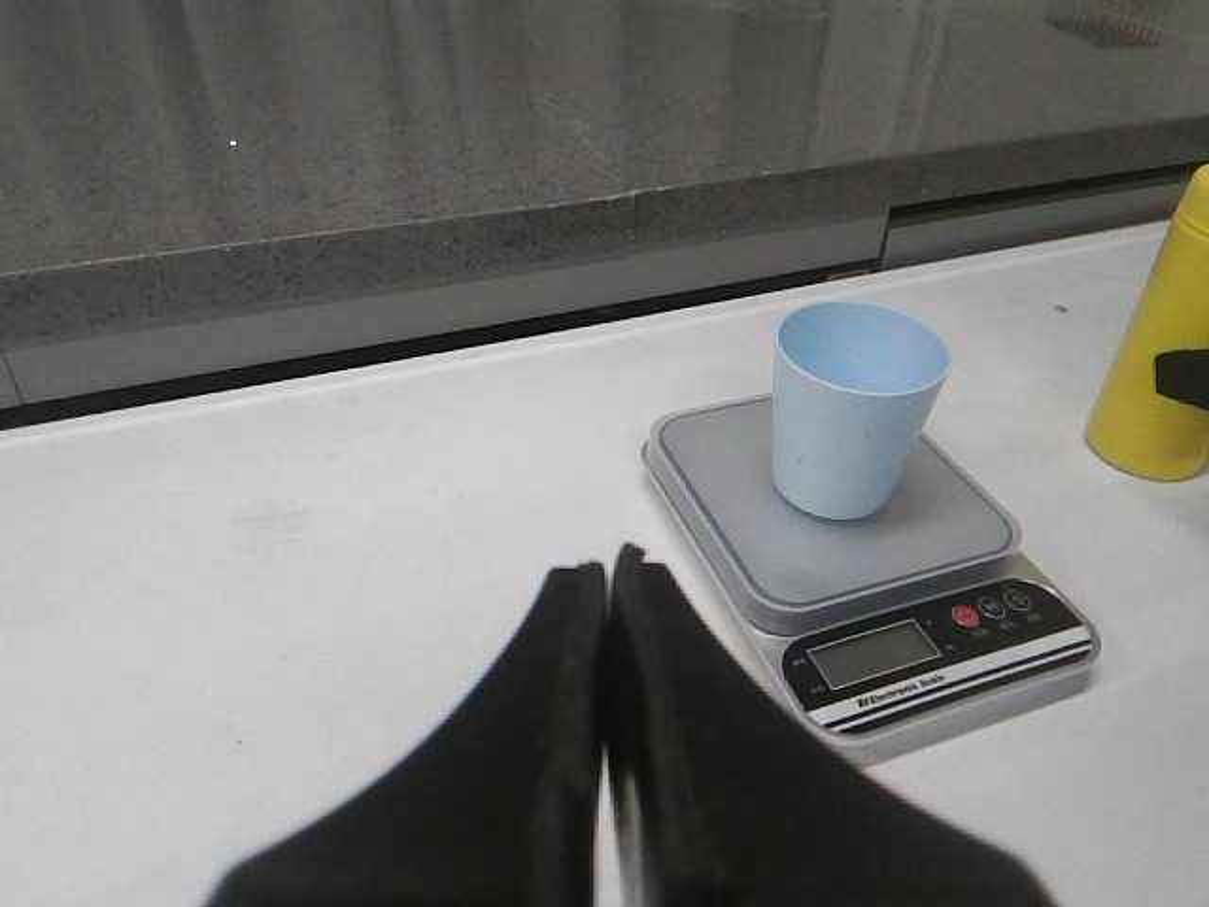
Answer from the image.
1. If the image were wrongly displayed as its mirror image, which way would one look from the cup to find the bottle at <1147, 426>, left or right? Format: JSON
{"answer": "left"}
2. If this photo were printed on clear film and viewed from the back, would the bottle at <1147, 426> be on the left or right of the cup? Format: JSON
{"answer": "left"}
